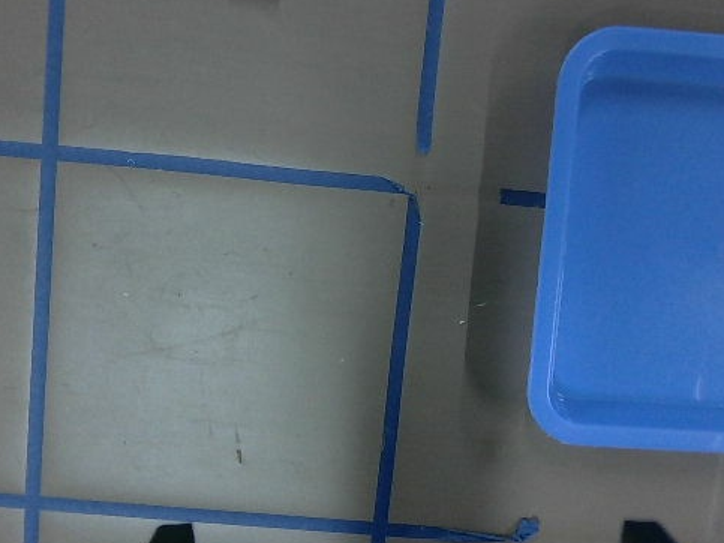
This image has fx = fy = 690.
pixel 222,42 z-depth = 44.8 centimetres
camera-to-pixel 306,104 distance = 45.5 centimetres
pixel 231,230 observed depth = 46.0 centimetres
